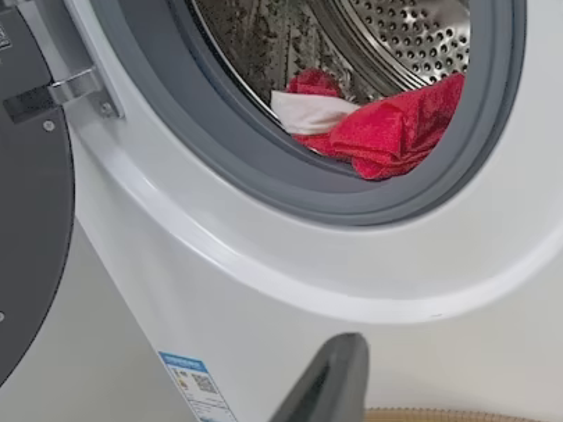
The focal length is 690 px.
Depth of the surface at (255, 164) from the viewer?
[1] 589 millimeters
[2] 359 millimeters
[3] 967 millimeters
1
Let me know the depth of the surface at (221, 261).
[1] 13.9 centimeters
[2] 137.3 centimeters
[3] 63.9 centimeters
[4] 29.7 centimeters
3
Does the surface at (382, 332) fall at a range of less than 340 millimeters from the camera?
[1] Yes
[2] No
2
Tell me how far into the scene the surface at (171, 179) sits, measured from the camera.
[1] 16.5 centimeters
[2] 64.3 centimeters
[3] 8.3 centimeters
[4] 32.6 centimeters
2
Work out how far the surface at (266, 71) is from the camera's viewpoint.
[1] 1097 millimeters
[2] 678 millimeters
2
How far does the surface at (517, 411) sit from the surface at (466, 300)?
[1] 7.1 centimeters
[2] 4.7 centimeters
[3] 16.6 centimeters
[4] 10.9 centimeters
4
